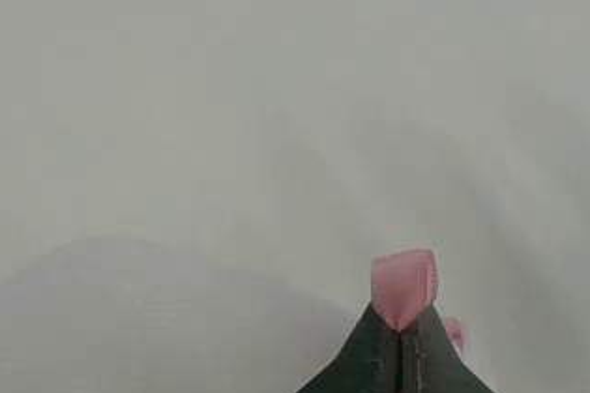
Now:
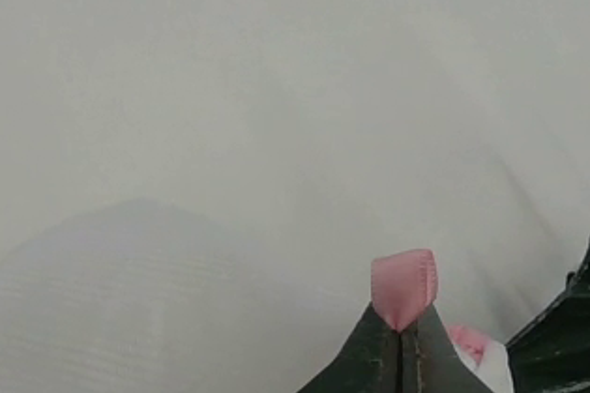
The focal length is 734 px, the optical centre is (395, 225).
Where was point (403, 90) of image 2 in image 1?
[389, 82]
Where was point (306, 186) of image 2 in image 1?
[293, 192]
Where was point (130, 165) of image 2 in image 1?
[110, 187]
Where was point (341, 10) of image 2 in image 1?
[320, 2]
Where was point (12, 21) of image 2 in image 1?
out of view
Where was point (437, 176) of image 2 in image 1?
[429, 170]
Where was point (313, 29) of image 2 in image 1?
[292, 24]
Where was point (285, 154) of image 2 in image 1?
[270, 160]
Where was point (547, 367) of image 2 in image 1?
moved
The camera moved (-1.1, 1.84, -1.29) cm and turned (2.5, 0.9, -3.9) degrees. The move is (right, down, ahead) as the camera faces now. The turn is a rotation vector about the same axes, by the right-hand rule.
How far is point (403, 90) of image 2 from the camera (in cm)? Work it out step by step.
In image 1: (389, 82)
Lens distortion: small
Corrected for the turn = (389, 82) rotated by (-2.5, -0.9, 3.9) degrees = (386, 114)
Parallax in y = 114 - 90 = 24 px
Pixels from centre = 114 - 225 = -111 px
Depth = (focal length * move down - pixels from centre * move ahead) / parallax = (734 * 1.84 - (-111) * (-1.29)) / 24 = (1350.56 - 143.19) / 24 = 1207.37 / 24 = 50.3 cm
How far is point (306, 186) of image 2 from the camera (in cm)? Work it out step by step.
In image 1: (293, 192)
Lens distortion: small
Corrected for the turn = (293, 192) rotated by (-2.5, -0.9, 3.9) degrees = (283, 217)
Parallax in y = 217 - 186 = 31 px
Pixels from centre = 217 - 225 = -8 px
Depth = (focal length * move down - pixels from centre * move ahead) / parallax = (734 * 1.84 - (-8) * (-1.29)) / 31 = (1350.56 - 10.32) / 31 = 1340.24 / 31 = 43.2 cm
